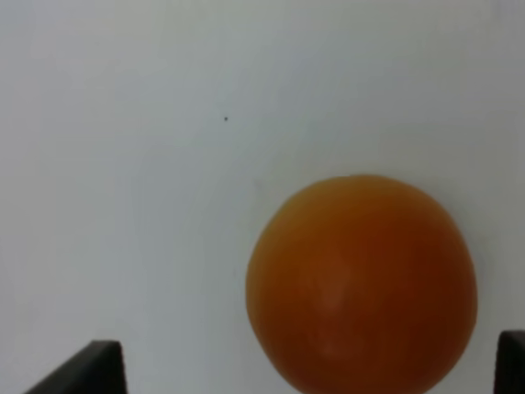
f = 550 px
<question>What's the offset between my fingertips and the smooth orange-red fruit seen at 361,288, per axis of my own frame?</question>
<answer>right 0.5 inches, up 0.3 inches, forward 0.8 inches</answer>
